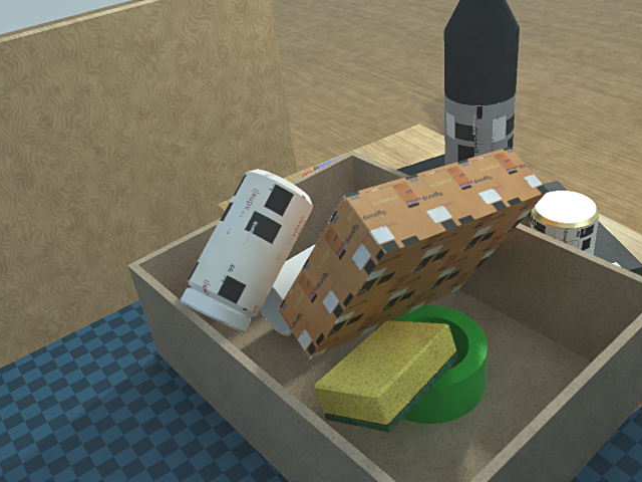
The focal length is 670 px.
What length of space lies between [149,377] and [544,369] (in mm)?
400

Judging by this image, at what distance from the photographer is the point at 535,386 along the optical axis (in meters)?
0.631

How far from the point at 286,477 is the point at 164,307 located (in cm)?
19.1

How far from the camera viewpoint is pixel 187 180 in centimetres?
119.1

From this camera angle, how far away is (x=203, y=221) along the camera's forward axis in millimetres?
1247

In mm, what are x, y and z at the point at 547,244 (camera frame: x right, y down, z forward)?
(213, 3, 624)

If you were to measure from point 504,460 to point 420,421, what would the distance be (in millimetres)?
179

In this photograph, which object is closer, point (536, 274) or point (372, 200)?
point (372, 200)

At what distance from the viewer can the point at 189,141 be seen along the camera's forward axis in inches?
45.72

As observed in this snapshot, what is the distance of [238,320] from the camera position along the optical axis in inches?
23.28

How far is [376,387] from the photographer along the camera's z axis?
51.0cm

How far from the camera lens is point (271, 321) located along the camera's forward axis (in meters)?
0.723

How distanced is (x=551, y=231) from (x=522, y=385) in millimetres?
151

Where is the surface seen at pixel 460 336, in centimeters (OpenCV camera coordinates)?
(13.6, 9.3, 64.5)

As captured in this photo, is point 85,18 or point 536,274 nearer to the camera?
point 536,274

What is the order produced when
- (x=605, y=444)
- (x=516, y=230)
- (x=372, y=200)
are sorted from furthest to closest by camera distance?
(x=516, y=230)
(x=605, y=444)
(x=372, y=200)

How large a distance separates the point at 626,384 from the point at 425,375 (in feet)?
0.559

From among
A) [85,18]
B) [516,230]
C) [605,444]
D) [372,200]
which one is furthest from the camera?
[85,18]

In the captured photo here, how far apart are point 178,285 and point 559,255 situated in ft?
1.256

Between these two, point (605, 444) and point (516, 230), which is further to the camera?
point (516, 230)

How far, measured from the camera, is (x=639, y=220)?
2099mm

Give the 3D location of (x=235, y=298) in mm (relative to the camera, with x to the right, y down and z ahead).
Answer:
(-74, 50, 584)

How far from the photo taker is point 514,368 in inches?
25.70
